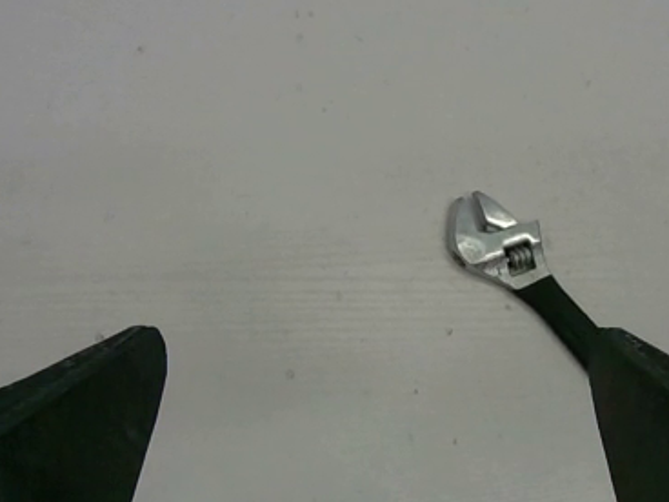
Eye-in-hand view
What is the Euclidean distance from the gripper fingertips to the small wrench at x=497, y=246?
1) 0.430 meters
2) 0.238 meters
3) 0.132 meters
2
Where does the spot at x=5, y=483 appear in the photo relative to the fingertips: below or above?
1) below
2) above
1
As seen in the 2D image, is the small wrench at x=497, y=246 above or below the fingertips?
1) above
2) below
1
